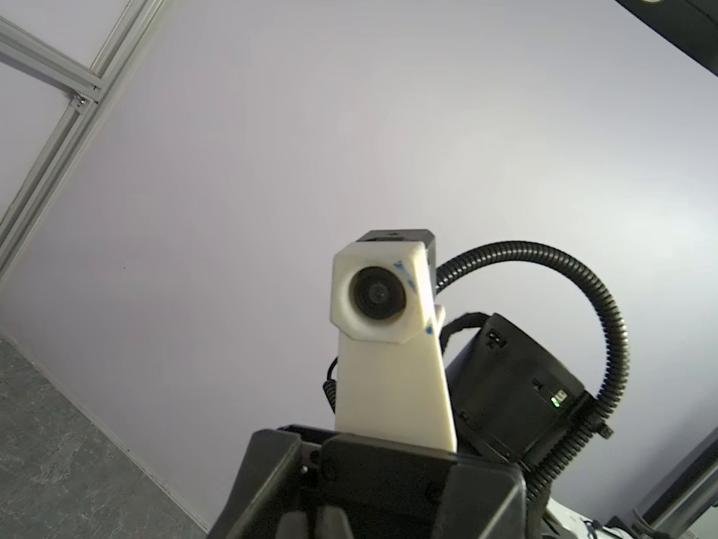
Input: How far into the scene is the spot at pixel (x=450, y=11), counting from the camera in mm? No need to be exact.
Output: 670
Input: What's the as-the-crow-flies distance from the spot at pixel (x=104, y=312) to the spot at pixel (x=602, y=52) in mm? No need to be exact.
Output: 827
Input: Along the viewing direction, how far away is the spot at pixel (x=386, y=28) in mm? No need to be exact.
Output: 671
Input: Checking: how far is the spot at pixel (x=104, y=312) from my camera right now in mm? No need to be exact.
Output: 678
Input: the depth at the spot at pixel (x=602, y=52) in mm? No need to be exact.
Output: 671
Input: Give the depth of the spot at pixel (x=123, y=298) relative to the camera. Report lengths in mm. No need to be exact.
Output: 679
